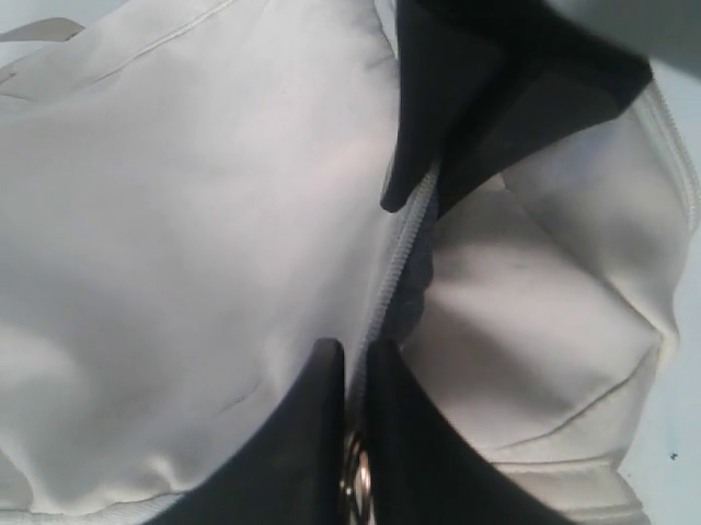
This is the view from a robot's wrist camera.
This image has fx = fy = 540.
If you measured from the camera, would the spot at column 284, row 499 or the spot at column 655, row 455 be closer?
The spot at column 284, row 499
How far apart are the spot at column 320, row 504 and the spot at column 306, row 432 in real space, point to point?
0.7 in
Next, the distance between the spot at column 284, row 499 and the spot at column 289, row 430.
0.7 in
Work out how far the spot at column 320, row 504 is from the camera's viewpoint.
2.5 in
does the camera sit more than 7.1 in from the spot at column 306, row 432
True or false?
False
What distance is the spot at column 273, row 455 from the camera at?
2.9 in
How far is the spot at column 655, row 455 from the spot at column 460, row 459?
10.0 in
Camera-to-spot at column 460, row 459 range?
2.9 in
